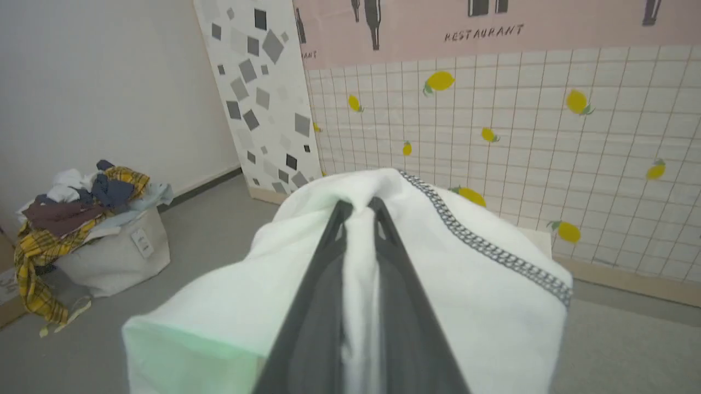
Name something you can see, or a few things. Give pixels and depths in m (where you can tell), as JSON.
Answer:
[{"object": "lemon-patterned tiled wall", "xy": [547, 137], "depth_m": 0.653}, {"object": "garment", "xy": [482, 306]}]

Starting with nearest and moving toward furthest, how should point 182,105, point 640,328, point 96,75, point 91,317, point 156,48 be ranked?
point 640,328
point 91,317
point 96,75
point 156,48
point 182,105

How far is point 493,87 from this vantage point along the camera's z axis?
66.8 cm

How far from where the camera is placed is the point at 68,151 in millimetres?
1132

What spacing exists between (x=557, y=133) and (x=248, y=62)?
1049 mm

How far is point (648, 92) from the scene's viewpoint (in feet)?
1.711

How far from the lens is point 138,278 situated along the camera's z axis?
0.987 metres

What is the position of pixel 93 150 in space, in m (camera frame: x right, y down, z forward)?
(-1.204, -0.172, 1.207)

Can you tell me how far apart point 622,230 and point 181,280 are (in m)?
1.399

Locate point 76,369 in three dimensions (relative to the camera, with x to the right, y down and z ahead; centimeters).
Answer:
(-79.0, 52.7, 71.0)

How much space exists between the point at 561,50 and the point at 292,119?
2.778 ft

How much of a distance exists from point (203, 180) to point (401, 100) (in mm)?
1417

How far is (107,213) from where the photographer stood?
2.915 feet

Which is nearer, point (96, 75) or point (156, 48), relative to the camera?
point (96, 75)

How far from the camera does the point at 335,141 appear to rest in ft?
3.284

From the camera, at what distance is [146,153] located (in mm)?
1393

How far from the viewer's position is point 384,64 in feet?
2.571

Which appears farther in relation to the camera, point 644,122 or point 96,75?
point 96,75
